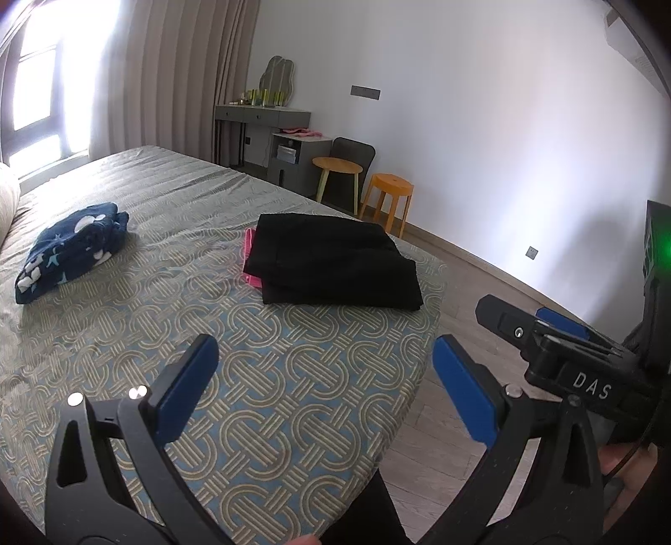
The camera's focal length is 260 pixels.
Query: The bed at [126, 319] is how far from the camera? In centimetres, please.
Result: 32.8 centimetres
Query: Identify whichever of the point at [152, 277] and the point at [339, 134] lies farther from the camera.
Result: The point at [339, 134]
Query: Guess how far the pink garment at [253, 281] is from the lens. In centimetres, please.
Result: 44.4 centimetres
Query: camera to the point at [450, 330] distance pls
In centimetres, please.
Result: 118.3 centimetres
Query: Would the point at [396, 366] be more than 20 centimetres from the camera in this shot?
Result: Yes
